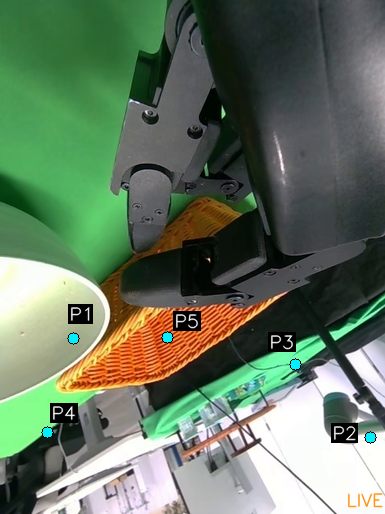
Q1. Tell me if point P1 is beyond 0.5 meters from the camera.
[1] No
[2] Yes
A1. [1]

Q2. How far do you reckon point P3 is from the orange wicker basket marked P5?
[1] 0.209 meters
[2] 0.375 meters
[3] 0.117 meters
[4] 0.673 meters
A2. [4]

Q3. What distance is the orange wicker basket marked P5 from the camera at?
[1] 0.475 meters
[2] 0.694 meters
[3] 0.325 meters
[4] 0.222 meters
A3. [1]

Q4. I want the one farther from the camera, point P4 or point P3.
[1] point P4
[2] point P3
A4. [1]

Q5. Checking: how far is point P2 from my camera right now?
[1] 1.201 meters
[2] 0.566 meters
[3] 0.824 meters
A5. [1]

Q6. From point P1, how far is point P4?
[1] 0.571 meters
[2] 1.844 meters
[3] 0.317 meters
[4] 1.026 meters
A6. [2]

